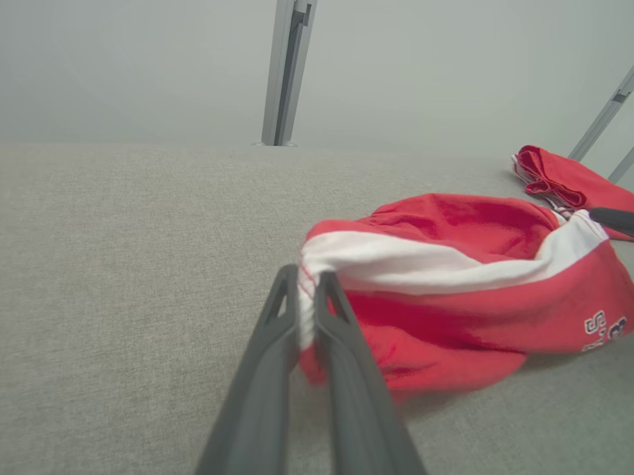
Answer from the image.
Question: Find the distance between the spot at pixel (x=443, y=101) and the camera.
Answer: roughly 77.5 cm

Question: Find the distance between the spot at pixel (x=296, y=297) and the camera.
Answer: roughly 8.7 cm

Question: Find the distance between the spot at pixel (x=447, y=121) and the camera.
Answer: roughly 81.6 cm

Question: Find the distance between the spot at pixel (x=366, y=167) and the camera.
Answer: roughly 39.0 cm

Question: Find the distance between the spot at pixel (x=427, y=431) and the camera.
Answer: roughly 17.2 cm

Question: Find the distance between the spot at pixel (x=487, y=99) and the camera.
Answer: roughly 80.0 cm

